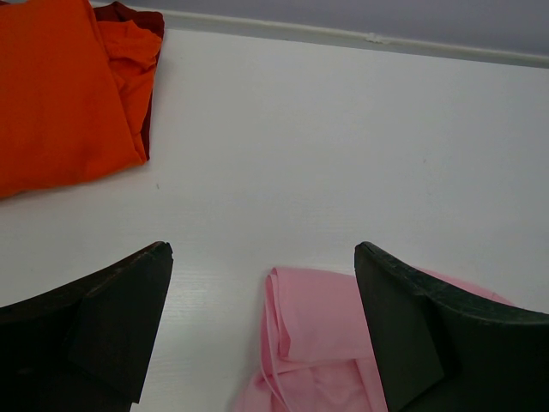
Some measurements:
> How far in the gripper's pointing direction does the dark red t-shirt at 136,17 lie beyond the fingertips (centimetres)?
37.9 centimeters
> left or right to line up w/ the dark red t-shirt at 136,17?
left
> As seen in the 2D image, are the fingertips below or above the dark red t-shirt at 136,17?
below
